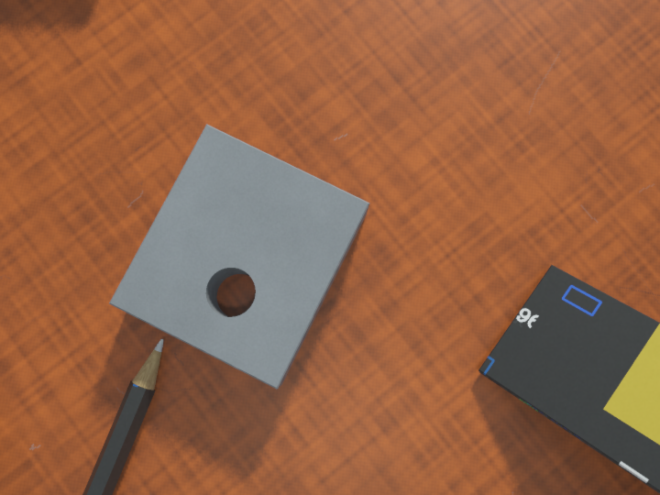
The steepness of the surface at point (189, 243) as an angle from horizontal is 0 degrees.
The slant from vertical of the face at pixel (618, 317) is 65 degrees.
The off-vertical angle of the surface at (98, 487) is 89 degrees.
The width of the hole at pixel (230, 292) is 0.02 m.
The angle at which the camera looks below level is 82 degrees.
